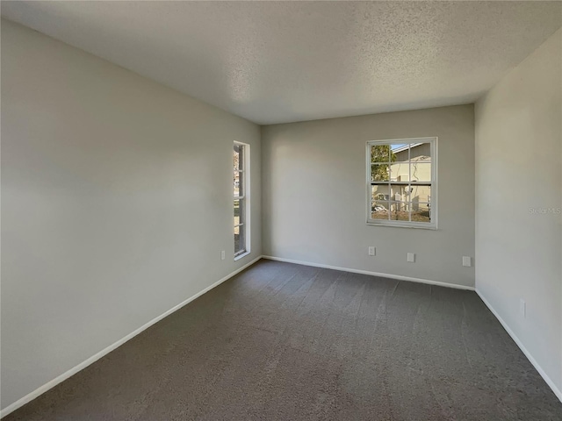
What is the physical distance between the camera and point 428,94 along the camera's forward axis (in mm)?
2998

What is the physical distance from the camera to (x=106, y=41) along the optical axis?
189 cm

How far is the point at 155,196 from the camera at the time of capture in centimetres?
268

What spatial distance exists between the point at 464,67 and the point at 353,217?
2277 millimetres

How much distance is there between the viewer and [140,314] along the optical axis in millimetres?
2545

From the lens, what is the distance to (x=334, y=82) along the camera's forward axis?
2.62m

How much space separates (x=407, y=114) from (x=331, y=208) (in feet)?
5.58

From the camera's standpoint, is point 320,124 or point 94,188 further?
point 320,124

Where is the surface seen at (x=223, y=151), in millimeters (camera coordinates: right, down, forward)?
(-802, -826, 3684)

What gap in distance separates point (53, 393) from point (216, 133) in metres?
2.95

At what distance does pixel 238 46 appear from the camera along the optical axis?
6.44ft

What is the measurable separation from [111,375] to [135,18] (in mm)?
2465

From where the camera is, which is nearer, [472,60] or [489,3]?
[489,3]

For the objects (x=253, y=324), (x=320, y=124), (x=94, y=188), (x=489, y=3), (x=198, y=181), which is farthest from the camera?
(x=320, y=124)

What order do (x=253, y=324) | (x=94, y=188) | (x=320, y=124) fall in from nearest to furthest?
(x=94, y=188)
(x=253, y=324)
(x=320, y=124)

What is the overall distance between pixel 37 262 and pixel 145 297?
100 centimetres

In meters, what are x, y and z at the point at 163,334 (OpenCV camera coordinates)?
(-1.11, 1.18, 2.50)

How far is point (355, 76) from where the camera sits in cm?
249

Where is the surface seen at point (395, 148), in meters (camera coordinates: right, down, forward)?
(1.69, -0.91, 3.89)

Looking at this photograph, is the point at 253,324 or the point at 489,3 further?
the point at 253,324

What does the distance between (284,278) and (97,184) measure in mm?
2638

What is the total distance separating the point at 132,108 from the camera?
2404mm

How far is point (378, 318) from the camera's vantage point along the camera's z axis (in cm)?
277
